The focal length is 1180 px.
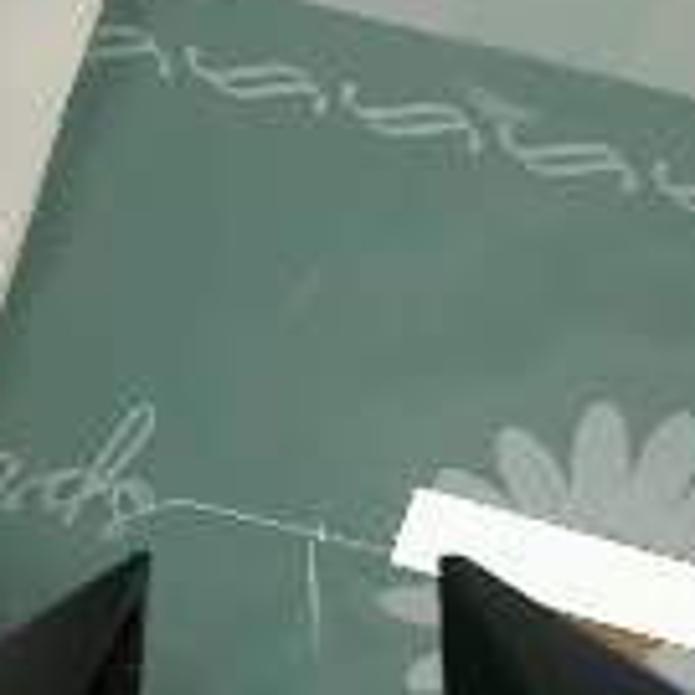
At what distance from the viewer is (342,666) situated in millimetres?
358

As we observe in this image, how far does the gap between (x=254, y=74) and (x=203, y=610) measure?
0.16 meters

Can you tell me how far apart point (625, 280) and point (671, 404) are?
3.8 cm

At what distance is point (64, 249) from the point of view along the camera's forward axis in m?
0.30

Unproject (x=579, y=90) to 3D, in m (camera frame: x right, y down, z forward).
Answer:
(0.052, -0.058, 0.268)

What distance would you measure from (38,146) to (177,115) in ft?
0.11

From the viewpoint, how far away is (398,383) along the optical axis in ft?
1.01

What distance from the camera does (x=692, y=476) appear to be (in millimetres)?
315

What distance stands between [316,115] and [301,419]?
8.4cm

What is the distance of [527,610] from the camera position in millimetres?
169

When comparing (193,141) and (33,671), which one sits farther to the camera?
(193,141)

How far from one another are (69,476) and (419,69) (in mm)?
151

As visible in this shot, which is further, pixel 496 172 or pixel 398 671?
pixel 398 671

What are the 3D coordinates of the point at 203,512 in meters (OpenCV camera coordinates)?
(-0.041, 0.047, 0.334)

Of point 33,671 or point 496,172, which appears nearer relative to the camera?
point 33,671

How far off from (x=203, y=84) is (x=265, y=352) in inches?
2.85

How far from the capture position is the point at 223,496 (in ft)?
1.08

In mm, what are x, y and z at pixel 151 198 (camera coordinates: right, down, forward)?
(-48, -37, 287)

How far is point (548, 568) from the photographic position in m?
0.33

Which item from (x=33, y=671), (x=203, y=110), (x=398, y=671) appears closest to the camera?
(x=33, y=671)

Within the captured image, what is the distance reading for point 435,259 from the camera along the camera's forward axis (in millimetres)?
290

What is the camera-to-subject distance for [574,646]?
0.513 feet

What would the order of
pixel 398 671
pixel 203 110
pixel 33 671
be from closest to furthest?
1. pixel 33 671
2. pixel 203 110
3. pixel 398 671
